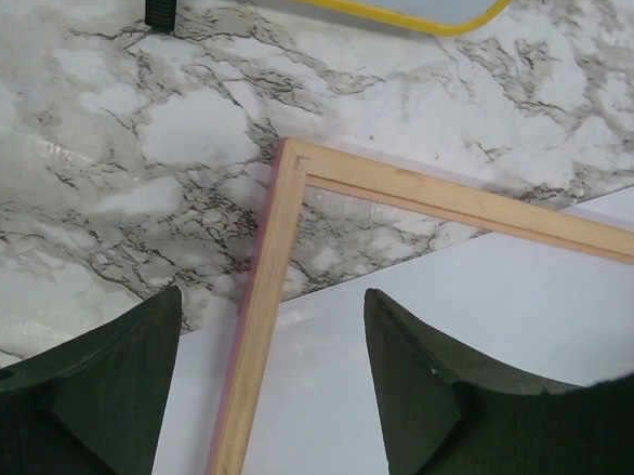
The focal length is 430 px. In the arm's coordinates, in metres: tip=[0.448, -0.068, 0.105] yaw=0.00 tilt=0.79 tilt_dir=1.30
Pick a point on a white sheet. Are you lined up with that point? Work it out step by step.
White sheet: pixel (549, 309)
Going straight down, the gripper lands at: (237, 260)
Error right in the image ≈ 0.216 m
Error up in the image ≈ -0.044 m
Image right, in the arm's axes = (cos(yaw), sin(yaw)) = (cos(0.00), sin(0.00)) = (1.000, 0.000)
Image up, in the arm's axes = (-sin(yaw), cos(yaw)) = (0.000, 1.000)
Move = error right · image right + error up · image up = 0.216 · (1.000, 0.000) + (-0.044) · (0.000, 1.000) = (0.216, -0.044) m
New position = tip + move = (0.448, -0.068) + (0.216, -0.044) = (0.664, -0.112) m
Distance to move = √(0.216² + (-0.044)²) = 0.220 m
Lined up (within 0.02 m)? 0.220 ≥ 0.02, so no
